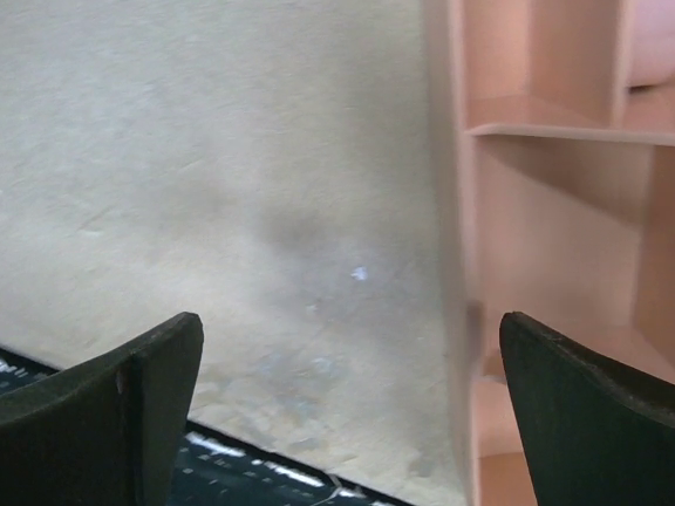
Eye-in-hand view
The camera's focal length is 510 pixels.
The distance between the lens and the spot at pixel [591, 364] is 9.9 cm.
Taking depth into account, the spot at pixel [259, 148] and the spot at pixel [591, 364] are 11.9 cm apart.
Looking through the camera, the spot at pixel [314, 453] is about 22.9 cm away.
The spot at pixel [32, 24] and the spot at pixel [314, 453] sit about 19.3 cm from each other.
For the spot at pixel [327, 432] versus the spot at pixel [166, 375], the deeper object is the spot at pixel [327, 432].
